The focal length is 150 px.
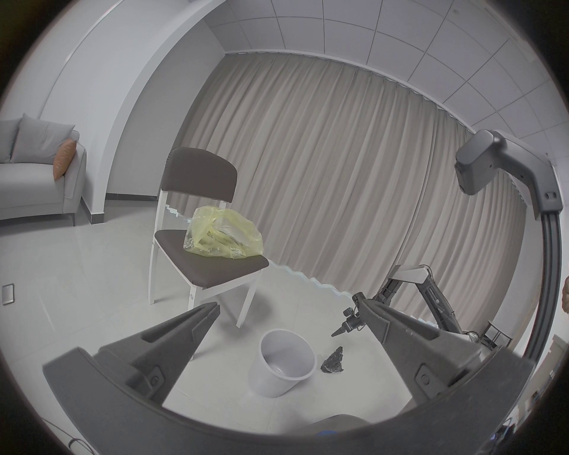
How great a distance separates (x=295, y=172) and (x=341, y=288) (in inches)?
55.55

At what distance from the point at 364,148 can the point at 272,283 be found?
171.1 cm

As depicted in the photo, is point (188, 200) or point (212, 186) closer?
point (212, 186)

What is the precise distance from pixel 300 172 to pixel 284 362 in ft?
5.460

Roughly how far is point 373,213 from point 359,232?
25.3 centimetres

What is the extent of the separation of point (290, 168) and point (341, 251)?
1.090 m

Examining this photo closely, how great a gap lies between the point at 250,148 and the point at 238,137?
10.18 inches

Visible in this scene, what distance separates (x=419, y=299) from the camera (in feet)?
4.700

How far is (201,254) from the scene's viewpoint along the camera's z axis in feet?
1.532

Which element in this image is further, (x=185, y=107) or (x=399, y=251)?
(x=185, y=107)

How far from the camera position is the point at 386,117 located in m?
1.384

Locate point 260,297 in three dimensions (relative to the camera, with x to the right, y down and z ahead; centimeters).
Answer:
(-18.9, 50.5, 108.4)

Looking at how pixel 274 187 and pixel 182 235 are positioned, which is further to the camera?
pixel 274 187

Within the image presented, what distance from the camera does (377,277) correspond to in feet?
5.039

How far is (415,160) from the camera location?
134.6cm

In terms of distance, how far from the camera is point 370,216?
1528 mm

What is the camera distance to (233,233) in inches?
22.01

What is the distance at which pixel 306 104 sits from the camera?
1.575 m

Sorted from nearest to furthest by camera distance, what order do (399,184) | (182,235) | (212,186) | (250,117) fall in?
(182,235) → (212,186) → (399,184) → (250,117)

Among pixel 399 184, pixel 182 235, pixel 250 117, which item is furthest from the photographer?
pixel 250 117

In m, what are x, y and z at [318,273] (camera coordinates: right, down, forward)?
(0.382, 0.509, 1.709)

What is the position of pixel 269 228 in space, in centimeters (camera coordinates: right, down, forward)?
(-18.3, -1.0, 177.1)

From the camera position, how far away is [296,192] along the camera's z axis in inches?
67.33
